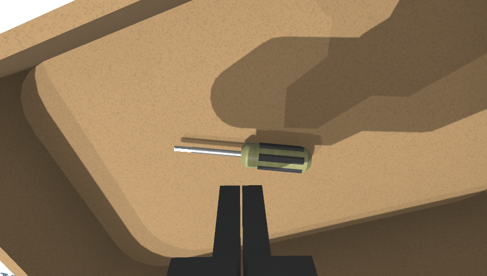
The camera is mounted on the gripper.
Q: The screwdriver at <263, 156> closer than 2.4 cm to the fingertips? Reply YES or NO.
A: NO
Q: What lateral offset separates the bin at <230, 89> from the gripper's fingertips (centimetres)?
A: Left: 0.6 cm
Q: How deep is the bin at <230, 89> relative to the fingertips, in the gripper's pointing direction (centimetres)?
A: Approx. 5.0 cm
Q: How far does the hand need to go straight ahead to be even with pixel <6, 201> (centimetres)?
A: Approx. 1.7 cm
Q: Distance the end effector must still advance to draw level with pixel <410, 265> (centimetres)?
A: Approx. 0.6 cm
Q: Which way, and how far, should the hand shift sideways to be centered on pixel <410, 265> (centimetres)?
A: Right: 9.3 cm
